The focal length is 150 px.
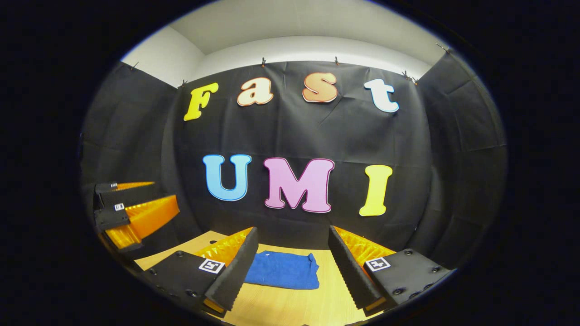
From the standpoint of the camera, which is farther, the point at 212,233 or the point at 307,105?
the point at 212,233

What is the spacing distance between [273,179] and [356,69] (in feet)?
3.015

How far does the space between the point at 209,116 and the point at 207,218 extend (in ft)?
2.481

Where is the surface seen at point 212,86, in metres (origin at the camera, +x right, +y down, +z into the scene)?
(-0.539, -0.624, 0.743)

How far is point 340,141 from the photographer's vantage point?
2.196 ft

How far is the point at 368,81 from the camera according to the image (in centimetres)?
63.7

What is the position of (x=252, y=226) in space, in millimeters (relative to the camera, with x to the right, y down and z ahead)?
(-226, 394, 758)

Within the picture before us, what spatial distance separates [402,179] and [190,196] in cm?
130.2

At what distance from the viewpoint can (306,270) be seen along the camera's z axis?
0.500 metres

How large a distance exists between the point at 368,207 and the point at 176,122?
4.186ft

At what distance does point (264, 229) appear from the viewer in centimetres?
74.7

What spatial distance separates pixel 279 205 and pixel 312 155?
0.333 metres

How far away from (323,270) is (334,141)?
2.369ft

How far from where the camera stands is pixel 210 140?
2.471ft

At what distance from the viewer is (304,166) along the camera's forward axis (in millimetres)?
696

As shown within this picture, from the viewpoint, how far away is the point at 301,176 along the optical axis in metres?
0.697

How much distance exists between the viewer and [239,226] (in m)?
0.772

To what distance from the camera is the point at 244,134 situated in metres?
0.750

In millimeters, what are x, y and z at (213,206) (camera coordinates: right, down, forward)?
(-487, 285, 781)

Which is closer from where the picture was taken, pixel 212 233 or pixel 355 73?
pixel 355 73
